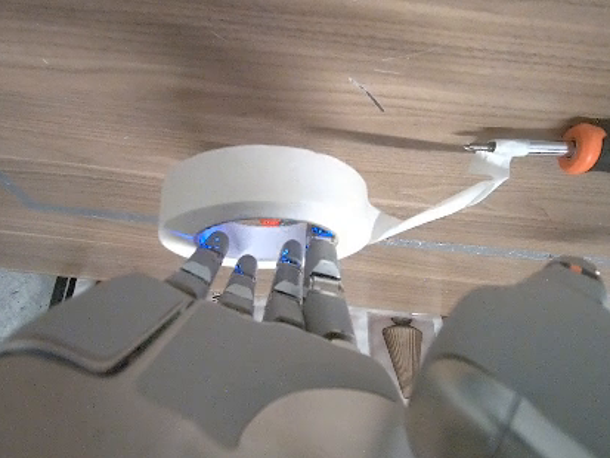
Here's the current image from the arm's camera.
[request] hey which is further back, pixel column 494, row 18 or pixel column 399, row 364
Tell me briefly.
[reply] The more distant is pixel column 399, row 364.
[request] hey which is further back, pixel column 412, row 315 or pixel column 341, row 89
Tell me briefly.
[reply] The more distant is pixel column 412, row 315.
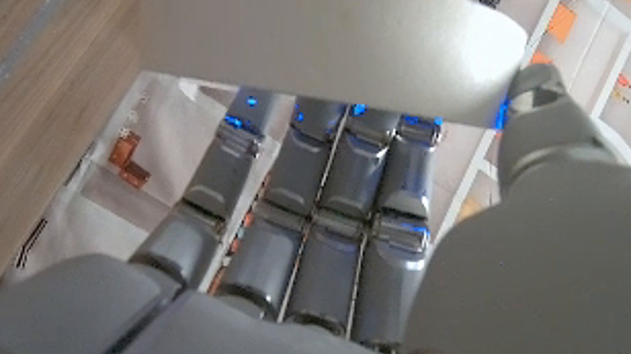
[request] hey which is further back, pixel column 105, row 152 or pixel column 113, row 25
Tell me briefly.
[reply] The more distant is pixel column 105, row 152.
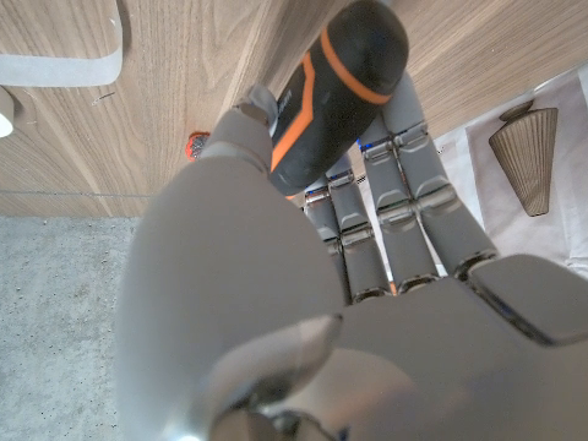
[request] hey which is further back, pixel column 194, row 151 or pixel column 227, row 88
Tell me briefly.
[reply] The more distant is pixel column 194, row 151.
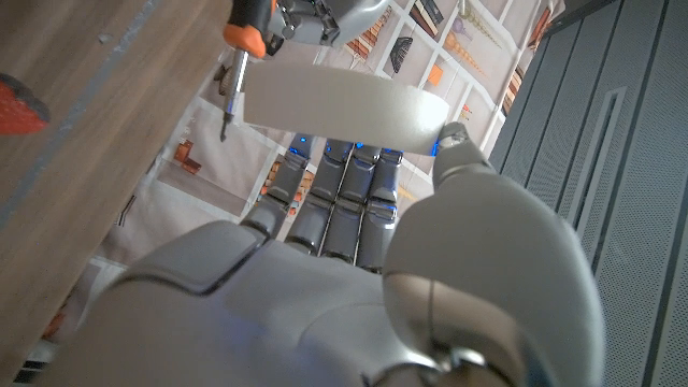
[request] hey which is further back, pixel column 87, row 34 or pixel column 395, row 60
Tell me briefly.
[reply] The more distant is pixel column 395, row 60.
